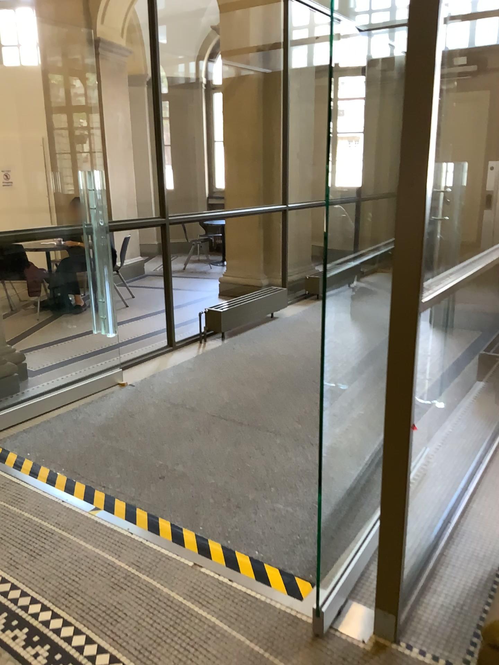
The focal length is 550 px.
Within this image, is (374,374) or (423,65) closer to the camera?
(423,65)

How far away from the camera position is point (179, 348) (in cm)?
494

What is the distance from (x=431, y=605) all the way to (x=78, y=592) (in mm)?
1301

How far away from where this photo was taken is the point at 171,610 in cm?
199

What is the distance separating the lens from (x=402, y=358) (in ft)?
5.17

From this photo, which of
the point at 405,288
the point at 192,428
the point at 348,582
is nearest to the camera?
the point at 405,288

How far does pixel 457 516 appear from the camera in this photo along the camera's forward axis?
2.49 meters

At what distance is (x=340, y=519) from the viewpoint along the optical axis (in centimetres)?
251

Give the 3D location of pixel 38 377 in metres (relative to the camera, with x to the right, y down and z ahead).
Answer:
(-1.63, 0.35, 4.27)

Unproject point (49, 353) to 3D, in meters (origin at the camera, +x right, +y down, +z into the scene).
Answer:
(-1.75, 0.20, 4.81)

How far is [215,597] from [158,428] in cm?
148

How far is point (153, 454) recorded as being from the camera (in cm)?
310

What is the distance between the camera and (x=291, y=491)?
273cm

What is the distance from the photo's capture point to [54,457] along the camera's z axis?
3086mm

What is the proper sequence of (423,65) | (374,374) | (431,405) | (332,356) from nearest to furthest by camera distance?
(423,65)
(431,405)
(374,374)
(332,356)

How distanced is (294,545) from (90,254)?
8.04 ft

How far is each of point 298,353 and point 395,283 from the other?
326 cm

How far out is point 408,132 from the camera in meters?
1.44

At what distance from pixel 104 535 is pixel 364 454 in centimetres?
145

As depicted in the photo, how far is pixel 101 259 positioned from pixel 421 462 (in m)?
2.45

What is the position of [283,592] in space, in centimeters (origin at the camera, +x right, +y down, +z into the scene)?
(12, 97, 206)

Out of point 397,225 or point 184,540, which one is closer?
point 397,225

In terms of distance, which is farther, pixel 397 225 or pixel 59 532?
pixel 59 532
